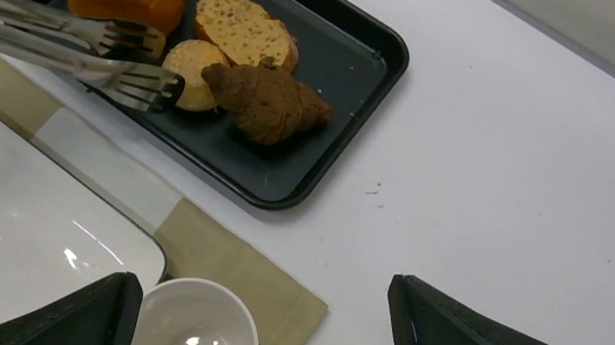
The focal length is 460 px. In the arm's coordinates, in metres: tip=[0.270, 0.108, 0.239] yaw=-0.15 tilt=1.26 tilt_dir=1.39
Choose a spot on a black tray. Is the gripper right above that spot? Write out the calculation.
Black tray: pixel (355, 58)
Going straight down, the gripper lands at: (247, 342)
Error right in the image ≈ 0.101 m
Error up in the image ≈ 0.296 m
Image right, in the arm's axes = (cos(yaw), sin(yaw)) = (cos(-0.15), sin(-0.15)) = (0.989, -0.149)
Image up, in the arm's axes = (-sin(yaw), cos(yaw)) = (0.149, 0.989)
Move = error right · image right + error up · image up = 0.101 · (0.989, -0.149) + 0.296 · (0.149, 0.989) = (0.144, 0.278) m
Goal = tip + move = (0.270, 0.108) + (0.144, 0.278) = (0.414, 0.386) m
Distance to move = √(0.144² + 0.278²) = 0.313 m
Lined up (within 0.02 m)? 0.313 ≥ 0.02, so no
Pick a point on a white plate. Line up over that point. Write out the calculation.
White plate: pixel (0, 234)
Going straight down, the gripper lands at: (247, 342)
Error right in the image ≈ -0.191 m
Error up in the image ≈ 0.085 m
Image right, in the arm's axes = (cos(yaw), sin(yaw)) = (cos(-0.15), sin(-0.15)) = (0.989, -0.149)
Image up, in the arm's axes = (-sin(yaw), cos(yaw)) = (0.149, 0.989)
Move = error right · image right + error up · image up = -0.191 · (0.989, -0.149) + 0.085 · (0.149, 0.989) = (-0.176, 0.113) m
Goal = tip + move = (0.270, 0.108) + (-0.176, 0.113) = (0.094, 0.221) m
Distance to move = √((-0.176)² + 0.113²) = 0.209 m
Already lined up (within 0.02 m)? 0.209 ≥ 0.02, so no
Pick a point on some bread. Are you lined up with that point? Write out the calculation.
Bread: pixel (231, 22)
Going straight down, the gripper lands at: (247, 342)
Error right in the image ≈ -0.024 m
Error up in the image ≈ 0.306 m
Image right, in the arm's axes = (cos(yaw), sin(yaw)) = (cos(-0.15), sin(-0.15)) = (0.989, -0.149)
Image up, in the arm's axes = (-sin(yaw), cos(yaw)) = (0.149, 0.989)
Move = error right · image right + error up · image up = -0.024 · (0.989, -0.149) + 0.306 · (0.149, 0.989) = (0.022, 0.306) m
Goal = tip + move = (0.270, 0.108) + (0.022, 0.306) = (0.292, 0.414) m
Distance to move = √(0.022² + 0.306²) = 0.307 m
Lined up (within 0.02 m)? 0.307 ≥ 0.02, so no
